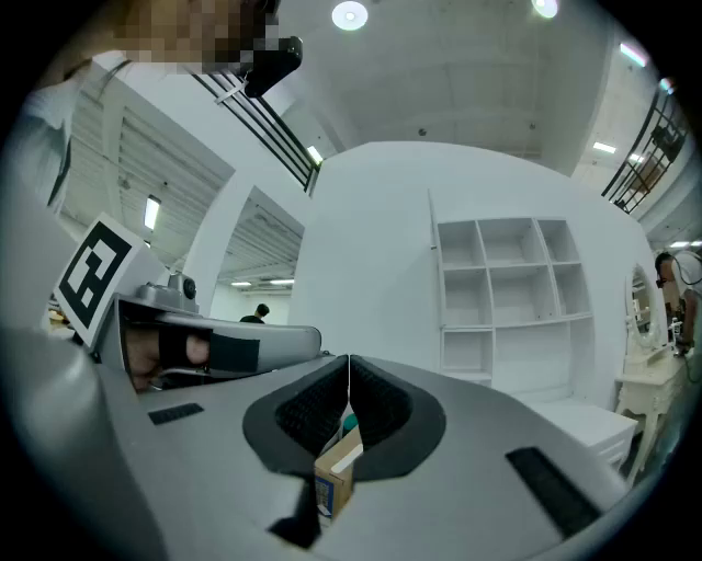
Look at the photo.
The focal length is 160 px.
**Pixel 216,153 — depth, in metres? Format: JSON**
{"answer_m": 0.911}

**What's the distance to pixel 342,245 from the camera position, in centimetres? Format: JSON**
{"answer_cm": 154.2}

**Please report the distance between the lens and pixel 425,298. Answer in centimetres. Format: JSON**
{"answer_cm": 109.3}

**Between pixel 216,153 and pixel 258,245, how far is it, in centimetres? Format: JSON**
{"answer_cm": 191.0}

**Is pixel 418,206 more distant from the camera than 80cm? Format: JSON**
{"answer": true}

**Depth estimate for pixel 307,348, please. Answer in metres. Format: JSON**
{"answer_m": 0.097}

